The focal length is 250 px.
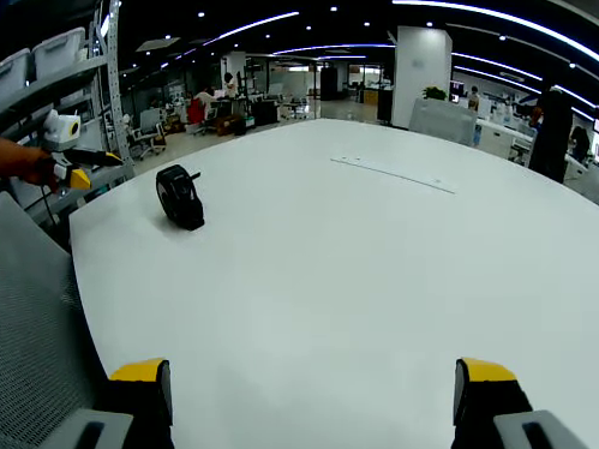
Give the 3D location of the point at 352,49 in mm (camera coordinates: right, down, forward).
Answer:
(1251, -4494, 5252)

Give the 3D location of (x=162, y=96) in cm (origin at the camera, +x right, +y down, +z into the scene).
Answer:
(-344.7, -325.2, 510.8)

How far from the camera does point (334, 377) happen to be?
0.545 ft

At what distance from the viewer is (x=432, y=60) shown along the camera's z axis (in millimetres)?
4056

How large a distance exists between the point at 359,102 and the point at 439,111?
16.126 feet

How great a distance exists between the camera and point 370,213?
1.234ft

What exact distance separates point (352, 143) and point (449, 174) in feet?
1.062

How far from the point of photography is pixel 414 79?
4479 mm

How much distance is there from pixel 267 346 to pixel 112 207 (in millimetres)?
507

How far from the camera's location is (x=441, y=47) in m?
3.794

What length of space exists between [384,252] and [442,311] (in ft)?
0.341

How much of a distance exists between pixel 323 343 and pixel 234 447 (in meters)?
0.113

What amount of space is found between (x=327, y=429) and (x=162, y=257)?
0.926 feet

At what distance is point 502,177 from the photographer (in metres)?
0.561

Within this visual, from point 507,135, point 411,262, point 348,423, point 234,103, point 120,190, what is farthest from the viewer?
point 234,103

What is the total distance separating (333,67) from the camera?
5512mm

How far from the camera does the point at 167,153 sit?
12.252ft

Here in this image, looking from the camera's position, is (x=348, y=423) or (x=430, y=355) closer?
(x=348, y=423)

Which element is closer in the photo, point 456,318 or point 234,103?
point 456,318

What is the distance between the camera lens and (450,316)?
0.665 ft

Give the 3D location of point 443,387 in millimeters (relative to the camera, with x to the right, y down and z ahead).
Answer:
(112, 126, 144)

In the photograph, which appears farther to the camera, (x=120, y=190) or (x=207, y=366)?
(x=120, y=190)

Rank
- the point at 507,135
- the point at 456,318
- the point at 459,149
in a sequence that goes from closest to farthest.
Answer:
the point at 456,318 < the point at 459,149 < the point at 507,135
